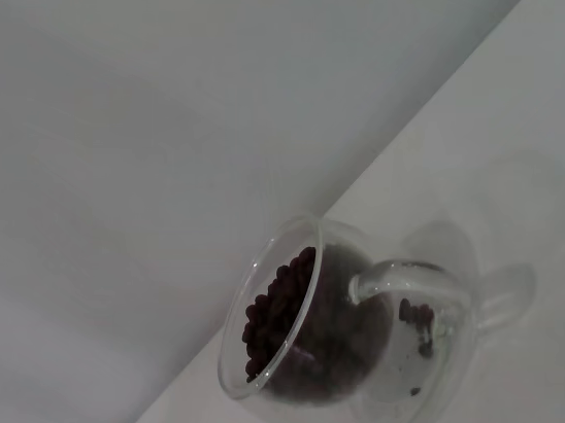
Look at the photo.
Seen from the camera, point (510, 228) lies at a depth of 294 mm.
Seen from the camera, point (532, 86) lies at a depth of 325 mm.
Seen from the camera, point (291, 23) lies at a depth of 397 mm.
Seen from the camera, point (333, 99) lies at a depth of 437 mm.
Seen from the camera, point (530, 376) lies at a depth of 251 mm.
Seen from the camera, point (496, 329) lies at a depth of 276 mm.
